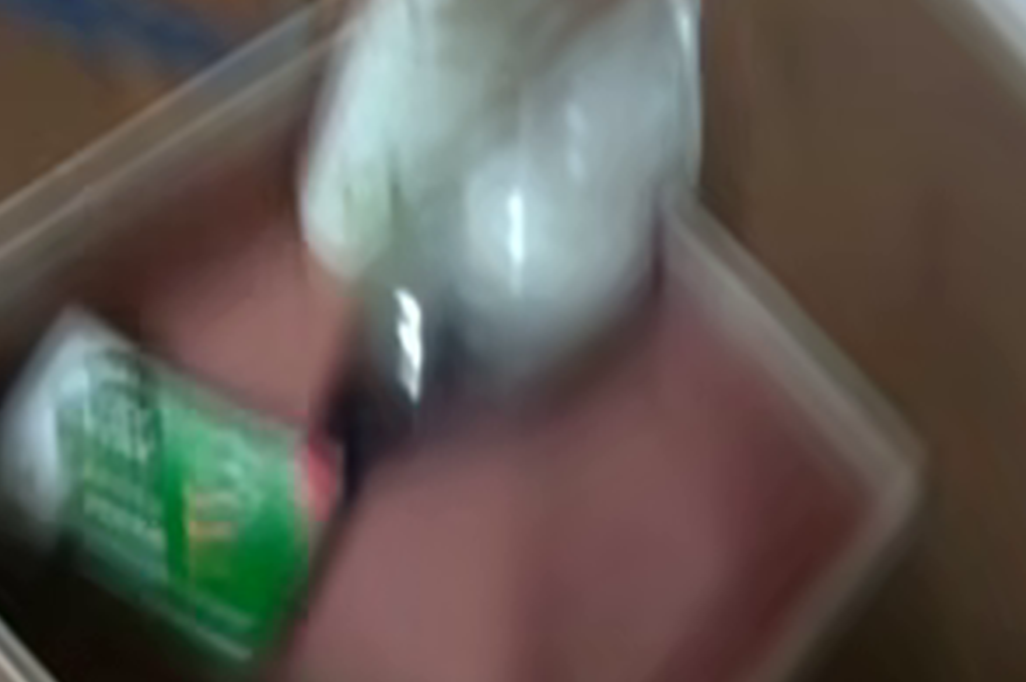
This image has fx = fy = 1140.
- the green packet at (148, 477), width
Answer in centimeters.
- 5.7 centimeters
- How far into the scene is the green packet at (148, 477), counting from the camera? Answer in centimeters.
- 29.3 centimeters
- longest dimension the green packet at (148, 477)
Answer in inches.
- 3.6 inches
